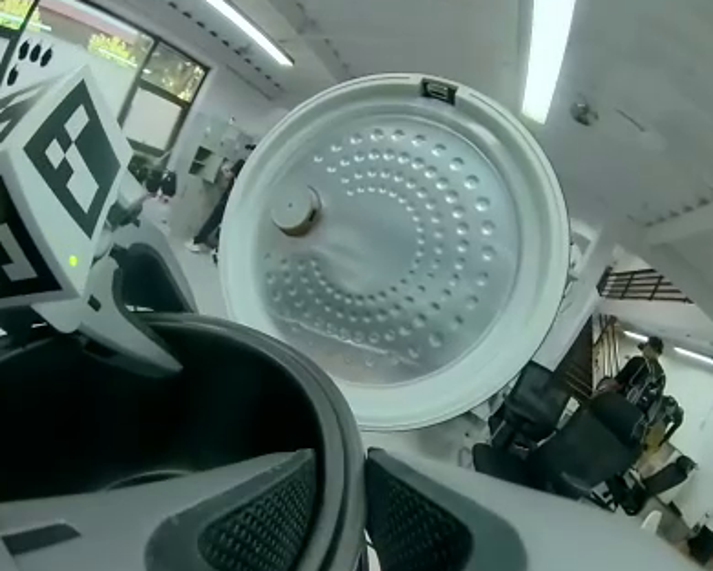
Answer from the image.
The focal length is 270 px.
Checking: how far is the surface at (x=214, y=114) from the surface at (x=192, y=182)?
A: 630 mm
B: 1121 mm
B: 1121 mm
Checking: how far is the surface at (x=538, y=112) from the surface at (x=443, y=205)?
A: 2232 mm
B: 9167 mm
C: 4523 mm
A: 2232 mm
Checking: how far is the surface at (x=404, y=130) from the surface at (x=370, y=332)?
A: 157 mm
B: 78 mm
A: 157 mm
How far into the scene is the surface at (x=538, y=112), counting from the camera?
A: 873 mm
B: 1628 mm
B: 1628 mm
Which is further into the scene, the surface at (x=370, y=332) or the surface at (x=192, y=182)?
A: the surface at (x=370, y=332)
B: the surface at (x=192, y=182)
B: the surface at (x=192, y=182)
